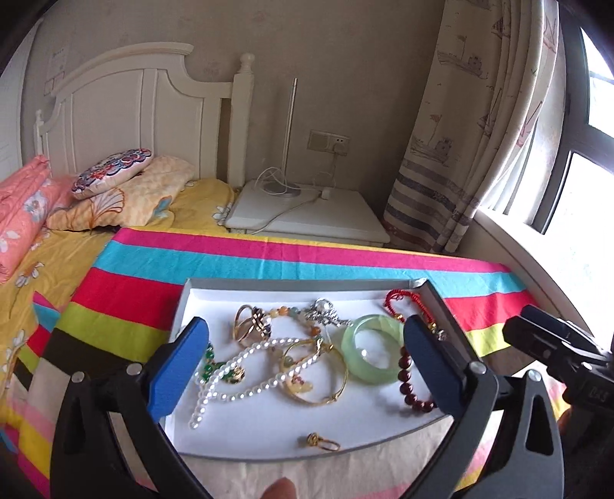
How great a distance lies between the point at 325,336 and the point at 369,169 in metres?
0.960

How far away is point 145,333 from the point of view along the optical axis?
7.42 inches

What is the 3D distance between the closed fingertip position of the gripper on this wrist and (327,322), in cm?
10.0

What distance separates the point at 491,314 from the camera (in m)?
0.281

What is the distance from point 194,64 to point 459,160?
1.102 m

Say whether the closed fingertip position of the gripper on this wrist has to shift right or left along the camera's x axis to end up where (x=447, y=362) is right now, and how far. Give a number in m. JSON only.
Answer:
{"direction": "right", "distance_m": 0.051}

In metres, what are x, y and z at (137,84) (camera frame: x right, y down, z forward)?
(-0.749, -0.744, 0.642)

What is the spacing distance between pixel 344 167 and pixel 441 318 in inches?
35.08

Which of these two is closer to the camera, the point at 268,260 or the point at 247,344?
the point at 247,344

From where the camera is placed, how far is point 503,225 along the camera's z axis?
19.00 inches

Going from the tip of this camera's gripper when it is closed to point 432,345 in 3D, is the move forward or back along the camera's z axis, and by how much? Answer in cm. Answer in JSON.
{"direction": "back", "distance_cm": 5.1}

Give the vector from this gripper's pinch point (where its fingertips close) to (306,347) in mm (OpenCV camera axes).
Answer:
(1, 55, 79)

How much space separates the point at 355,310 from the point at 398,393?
0.360 feet

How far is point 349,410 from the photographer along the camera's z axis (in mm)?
165

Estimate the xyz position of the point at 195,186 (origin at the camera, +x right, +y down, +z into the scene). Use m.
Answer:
(-0.438, -0.263, 0.846)

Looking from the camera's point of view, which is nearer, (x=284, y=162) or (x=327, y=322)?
(x=327, y=322)

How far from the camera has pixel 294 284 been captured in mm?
249

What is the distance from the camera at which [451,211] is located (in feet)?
2.177

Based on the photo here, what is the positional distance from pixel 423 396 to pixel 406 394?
1.37 inches

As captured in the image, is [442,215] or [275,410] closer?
[275,410]

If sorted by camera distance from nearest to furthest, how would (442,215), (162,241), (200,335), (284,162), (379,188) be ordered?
(200,335) < (162,241) < (442,215) < (284,162) < (379,188)

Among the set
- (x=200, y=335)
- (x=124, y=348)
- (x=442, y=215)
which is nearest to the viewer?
(x=200, y=335)

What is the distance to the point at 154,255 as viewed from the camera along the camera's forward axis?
0.285 m

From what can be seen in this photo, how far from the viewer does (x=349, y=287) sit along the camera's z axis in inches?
10.44

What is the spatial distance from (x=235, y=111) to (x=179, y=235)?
2.316ft

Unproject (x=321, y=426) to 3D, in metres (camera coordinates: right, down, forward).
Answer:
(0.012, 0.138, 0.151)

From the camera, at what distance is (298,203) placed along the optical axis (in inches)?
32.99
